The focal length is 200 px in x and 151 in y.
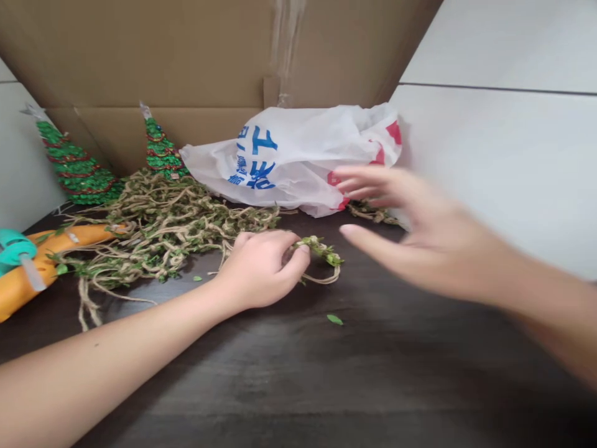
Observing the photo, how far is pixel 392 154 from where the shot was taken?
310mm

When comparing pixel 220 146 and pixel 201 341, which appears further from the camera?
pixel 220 146

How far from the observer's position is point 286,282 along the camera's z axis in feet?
0.628

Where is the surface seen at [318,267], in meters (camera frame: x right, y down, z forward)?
(0.024, 0.078, 0.282)

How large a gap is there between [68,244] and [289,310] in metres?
0.311

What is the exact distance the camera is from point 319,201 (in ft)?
1.087

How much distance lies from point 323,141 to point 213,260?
239 mm

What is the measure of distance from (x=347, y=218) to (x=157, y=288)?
1.113ft

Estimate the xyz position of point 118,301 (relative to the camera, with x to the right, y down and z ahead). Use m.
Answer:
(-0.205, 0.118, 0.185)

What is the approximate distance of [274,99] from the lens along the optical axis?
345mm

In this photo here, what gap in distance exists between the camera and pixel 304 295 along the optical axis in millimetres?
242

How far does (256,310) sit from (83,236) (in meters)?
0.270

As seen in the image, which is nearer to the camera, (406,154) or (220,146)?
(220,146)

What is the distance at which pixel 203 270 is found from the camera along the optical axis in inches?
9.62

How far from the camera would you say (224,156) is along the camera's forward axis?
272mm

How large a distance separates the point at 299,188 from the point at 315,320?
0.235 m

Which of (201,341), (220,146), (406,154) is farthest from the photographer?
(406,154)

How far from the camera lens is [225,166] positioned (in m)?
0.273

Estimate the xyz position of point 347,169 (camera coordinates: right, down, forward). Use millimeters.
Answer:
(36, -56, 168)

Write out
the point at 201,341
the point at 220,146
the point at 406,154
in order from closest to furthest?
the point at 201,341, the point at 220,146, the point at 406,154

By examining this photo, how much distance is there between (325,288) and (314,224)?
154 millimetres

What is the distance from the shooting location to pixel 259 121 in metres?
0.235
